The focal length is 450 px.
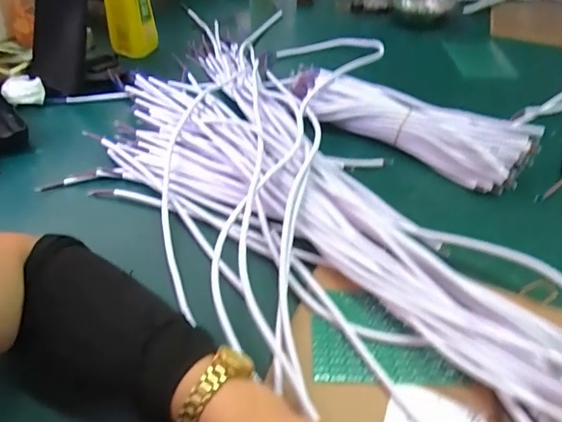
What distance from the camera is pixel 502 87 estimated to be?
758 mm

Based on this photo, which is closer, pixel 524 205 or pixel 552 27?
pixel 524 205

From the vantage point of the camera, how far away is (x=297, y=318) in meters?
0.389

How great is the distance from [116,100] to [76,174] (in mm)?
165

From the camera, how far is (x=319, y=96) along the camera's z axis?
1.898ft

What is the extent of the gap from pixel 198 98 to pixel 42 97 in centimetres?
22.8

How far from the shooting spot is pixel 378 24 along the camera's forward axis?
867mm

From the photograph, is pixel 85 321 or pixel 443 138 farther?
pixel 443 138

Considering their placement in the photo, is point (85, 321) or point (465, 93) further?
point (465, 93)

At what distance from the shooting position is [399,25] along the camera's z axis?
823 mm

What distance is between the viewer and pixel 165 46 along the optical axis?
2.723 ft

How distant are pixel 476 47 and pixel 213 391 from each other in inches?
29.45

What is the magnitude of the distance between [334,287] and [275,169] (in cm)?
12.9

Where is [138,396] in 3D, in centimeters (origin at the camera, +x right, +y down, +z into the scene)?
(-10.4, 13.5, 33.1)

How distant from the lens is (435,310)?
0.362 meters

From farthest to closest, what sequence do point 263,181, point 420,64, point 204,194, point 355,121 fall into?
point 420,64, point 355,121, point 204,194, point 263,181

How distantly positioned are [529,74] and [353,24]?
32.3 cm

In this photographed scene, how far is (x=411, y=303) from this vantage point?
14.53 inches

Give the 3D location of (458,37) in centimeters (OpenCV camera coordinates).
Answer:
(31.2, -30.5, 79.3)

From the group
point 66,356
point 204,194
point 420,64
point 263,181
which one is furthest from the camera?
point 420,64

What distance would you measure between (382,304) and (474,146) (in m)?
0.237

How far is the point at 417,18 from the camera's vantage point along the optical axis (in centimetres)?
80.8

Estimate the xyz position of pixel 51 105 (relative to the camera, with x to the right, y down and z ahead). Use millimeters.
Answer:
(-316, -144, 621)
